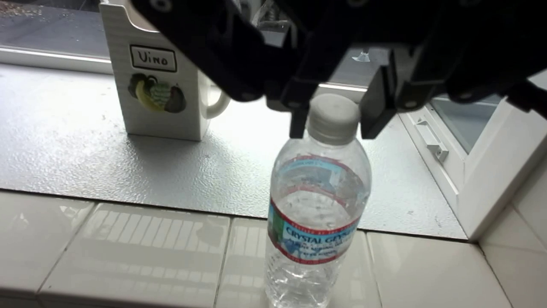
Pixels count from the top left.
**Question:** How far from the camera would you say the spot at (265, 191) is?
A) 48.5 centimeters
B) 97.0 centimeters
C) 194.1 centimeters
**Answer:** A

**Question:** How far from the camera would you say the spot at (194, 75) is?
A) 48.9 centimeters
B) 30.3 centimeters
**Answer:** A

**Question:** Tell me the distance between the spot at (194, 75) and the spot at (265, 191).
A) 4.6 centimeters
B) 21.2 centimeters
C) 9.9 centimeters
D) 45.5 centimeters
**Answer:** B

